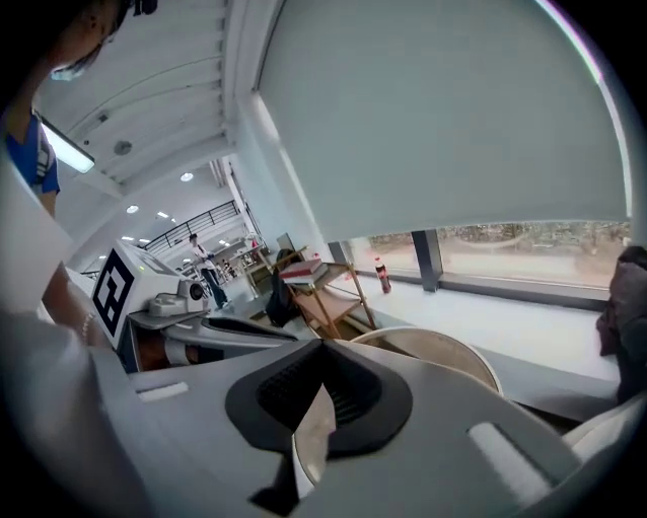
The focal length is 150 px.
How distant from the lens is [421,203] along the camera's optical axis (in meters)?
0.56

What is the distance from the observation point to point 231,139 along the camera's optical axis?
1.80 meters

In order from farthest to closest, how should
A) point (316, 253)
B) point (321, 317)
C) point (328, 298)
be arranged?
1. point (316, 253)
2. point (328, 298)
3. point (321, 317)

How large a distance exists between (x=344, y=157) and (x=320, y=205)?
0.49 m

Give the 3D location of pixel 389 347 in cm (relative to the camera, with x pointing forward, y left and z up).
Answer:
(55.9, -27.9, -36.8)

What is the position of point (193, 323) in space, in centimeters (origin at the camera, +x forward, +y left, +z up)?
(10.5, 11.5, -5.7)

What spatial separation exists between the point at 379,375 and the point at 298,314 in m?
1.50

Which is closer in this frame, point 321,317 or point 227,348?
point 227,348

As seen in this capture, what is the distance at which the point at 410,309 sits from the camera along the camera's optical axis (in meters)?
0.70

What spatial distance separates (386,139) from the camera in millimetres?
527

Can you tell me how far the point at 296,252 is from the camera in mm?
1352

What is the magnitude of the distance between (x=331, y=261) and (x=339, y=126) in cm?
113.6

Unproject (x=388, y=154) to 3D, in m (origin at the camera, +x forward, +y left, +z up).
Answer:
(0.560, -0.280, 0.449)

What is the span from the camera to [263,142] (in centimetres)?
120.9

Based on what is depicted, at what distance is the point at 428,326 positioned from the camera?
21.84 inches

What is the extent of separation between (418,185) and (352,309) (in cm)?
68.6

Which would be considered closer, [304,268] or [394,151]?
[394,151]

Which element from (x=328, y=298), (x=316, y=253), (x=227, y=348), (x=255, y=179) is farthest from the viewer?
(x=255, y=179)

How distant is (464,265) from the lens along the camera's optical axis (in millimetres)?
640

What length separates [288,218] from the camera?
1424mm

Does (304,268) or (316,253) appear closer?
(304,268)

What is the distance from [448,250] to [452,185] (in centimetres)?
41.1

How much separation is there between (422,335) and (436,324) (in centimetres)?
12.9
